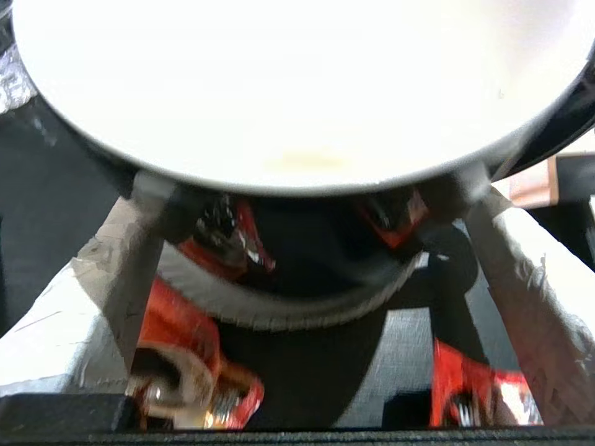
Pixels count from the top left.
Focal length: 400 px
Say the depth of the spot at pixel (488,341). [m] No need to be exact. 0.14 metres
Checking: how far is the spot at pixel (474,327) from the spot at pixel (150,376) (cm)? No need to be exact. 11 centimetres
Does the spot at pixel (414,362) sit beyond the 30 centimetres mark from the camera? no
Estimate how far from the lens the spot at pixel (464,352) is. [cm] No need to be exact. 13 centimetres
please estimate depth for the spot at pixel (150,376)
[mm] 119 millimetres
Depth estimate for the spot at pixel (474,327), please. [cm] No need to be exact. 14 centimetres
